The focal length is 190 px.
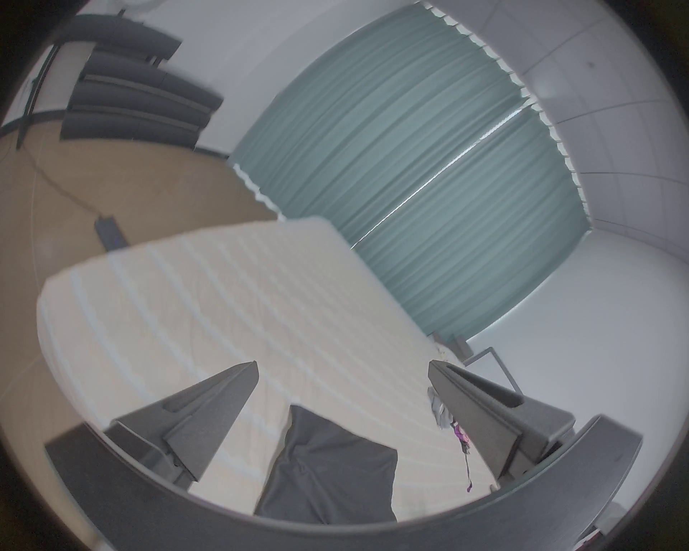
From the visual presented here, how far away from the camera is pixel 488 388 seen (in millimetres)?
52

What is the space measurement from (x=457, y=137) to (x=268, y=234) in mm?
1759

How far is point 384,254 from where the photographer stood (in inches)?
68.57

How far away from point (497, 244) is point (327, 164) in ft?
5.881

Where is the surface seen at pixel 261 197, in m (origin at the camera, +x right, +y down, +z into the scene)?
(-0.872, -0.834, 1.795)

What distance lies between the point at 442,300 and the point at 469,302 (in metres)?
0.316

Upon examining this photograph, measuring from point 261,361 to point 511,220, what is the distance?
2155mm

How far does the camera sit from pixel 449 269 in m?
1.662

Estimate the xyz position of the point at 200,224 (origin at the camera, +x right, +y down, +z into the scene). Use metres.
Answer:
(-0.851, -0.305, 0.918)

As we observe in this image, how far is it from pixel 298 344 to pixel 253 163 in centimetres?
203.3

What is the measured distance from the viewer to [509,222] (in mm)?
1371

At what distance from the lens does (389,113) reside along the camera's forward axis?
4.246 feet

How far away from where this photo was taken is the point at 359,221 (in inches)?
66.34

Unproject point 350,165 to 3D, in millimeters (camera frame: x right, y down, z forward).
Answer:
(56, -990, 1535)

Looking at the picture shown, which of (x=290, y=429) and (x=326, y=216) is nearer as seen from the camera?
(x=290, y=429)

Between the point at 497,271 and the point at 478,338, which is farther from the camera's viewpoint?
the point at 478,338

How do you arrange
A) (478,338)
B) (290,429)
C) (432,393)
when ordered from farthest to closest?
(478,338)
(432,393)
(290,429)

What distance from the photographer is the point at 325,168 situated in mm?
1584

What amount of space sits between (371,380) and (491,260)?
5.736ft

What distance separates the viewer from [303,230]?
0.910 m

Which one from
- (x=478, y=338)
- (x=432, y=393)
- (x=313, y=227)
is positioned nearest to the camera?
(x=432, y=393)

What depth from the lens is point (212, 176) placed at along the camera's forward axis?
1283 millimetres

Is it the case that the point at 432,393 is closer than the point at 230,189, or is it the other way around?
the point at 432,393
